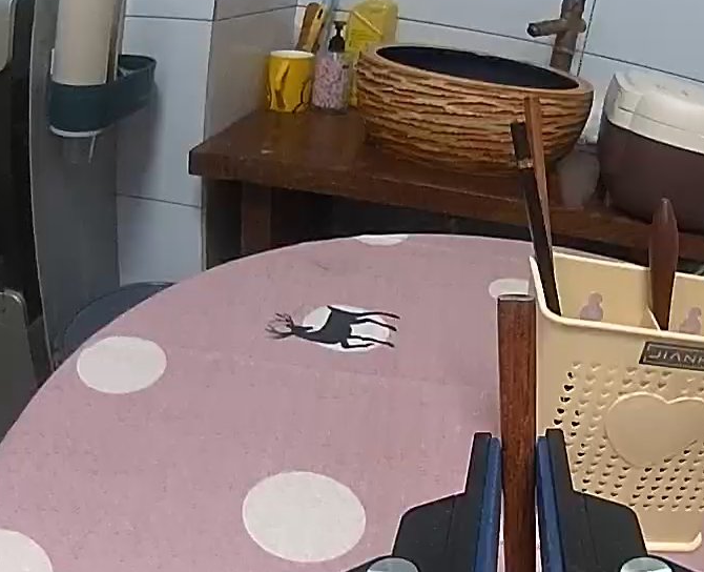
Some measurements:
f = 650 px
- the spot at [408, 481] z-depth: 38.6 centimeters
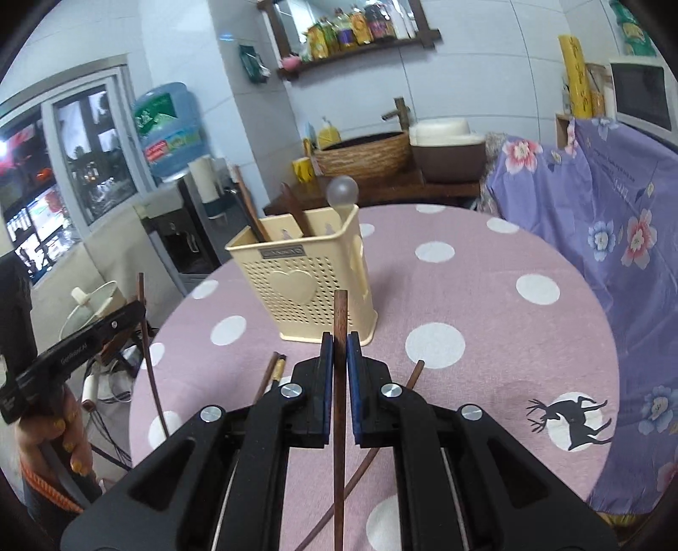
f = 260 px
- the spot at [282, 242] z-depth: 24.3 centimeters
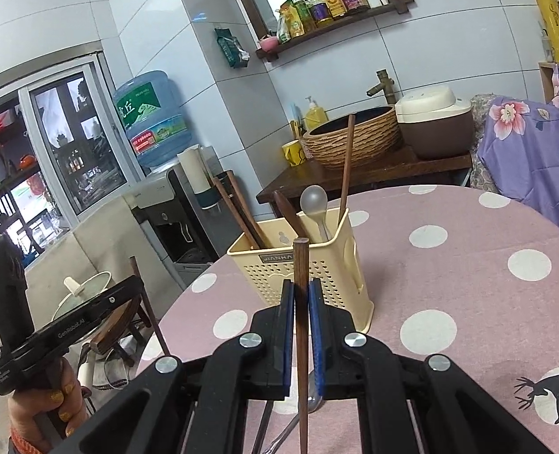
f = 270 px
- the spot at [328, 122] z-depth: 110.6 centimeters
